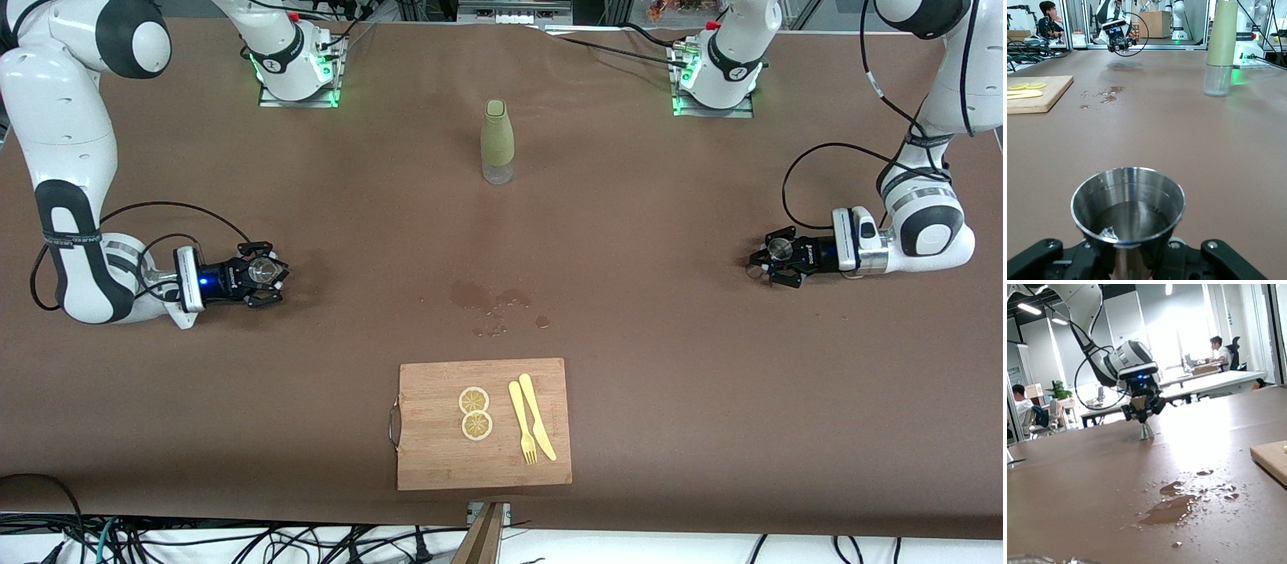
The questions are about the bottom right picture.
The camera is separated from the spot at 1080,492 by 0.674m.
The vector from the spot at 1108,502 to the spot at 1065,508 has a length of 0.072m.
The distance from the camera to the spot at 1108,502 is 0.582m.
